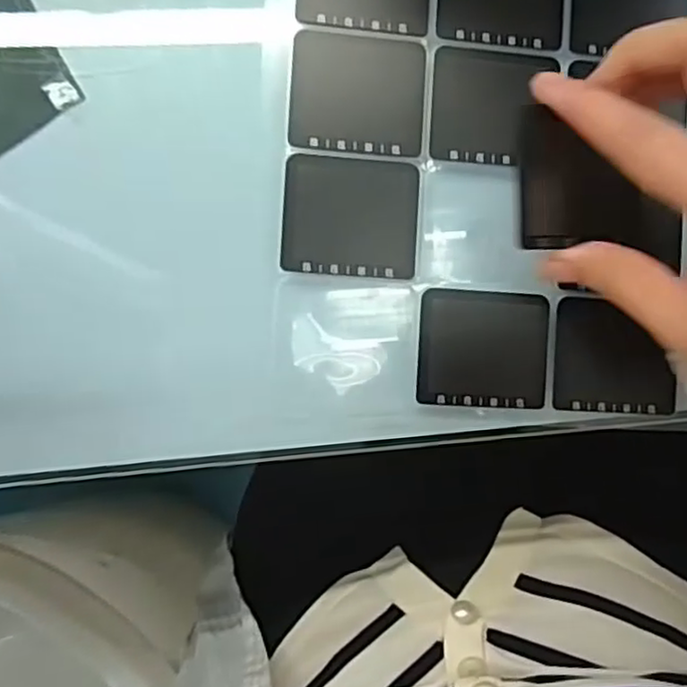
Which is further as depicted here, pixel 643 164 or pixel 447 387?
pixel 447 387

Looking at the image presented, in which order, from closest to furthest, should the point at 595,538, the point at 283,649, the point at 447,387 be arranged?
1. the point at 447,387
2. the point at 595,538
3. the point at 283,649

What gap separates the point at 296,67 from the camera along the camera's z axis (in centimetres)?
29.5

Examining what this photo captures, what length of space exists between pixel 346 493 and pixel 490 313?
0.239 meters

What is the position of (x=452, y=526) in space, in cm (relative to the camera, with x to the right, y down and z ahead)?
(7.1, 11.3, 40.9)

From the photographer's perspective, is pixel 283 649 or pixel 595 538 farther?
pixel 283 649

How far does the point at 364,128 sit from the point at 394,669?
0.888 feet

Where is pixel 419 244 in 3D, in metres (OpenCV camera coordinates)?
(0.035, -0.042, 0.289)

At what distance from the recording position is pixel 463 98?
28.9 cm

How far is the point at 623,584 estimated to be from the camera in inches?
13.71

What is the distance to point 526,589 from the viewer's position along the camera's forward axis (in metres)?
0.354

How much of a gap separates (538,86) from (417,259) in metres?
0.090

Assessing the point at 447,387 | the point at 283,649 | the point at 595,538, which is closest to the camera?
the point at 447,387

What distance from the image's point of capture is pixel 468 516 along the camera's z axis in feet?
1.375

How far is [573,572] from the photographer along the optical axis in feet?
1.175

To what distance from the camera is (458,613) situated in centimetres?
34.5

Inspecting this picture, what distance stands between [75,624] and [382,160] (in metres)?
0.397

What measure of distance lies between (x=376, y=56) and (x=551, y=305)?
0.131m

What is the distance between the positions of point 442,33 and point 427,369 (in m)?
0.146

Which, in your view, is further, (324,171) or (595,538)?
(595,538)

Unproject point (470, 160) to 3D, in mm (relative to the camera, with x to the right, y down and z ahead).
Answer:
(57, -79, 288)

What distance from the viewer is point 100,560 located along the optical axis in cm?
66.8

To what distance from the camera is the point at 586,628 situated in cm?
33.7
